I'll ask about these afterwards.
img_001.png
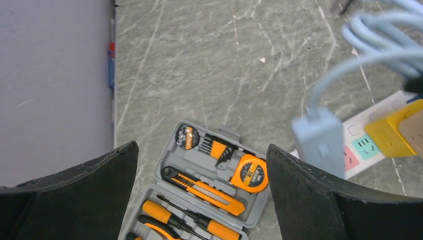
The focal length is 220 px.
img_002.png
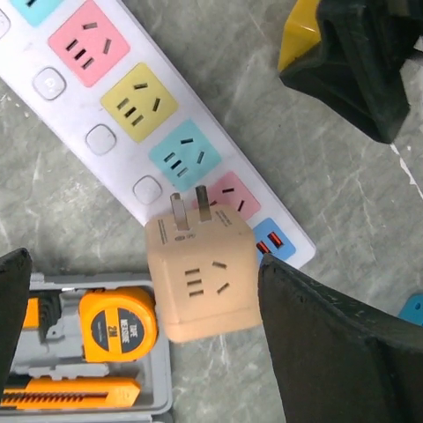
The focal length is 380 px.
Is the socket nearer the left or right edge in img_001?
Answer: right
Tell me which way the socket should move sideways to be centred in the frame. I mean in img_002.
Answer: right
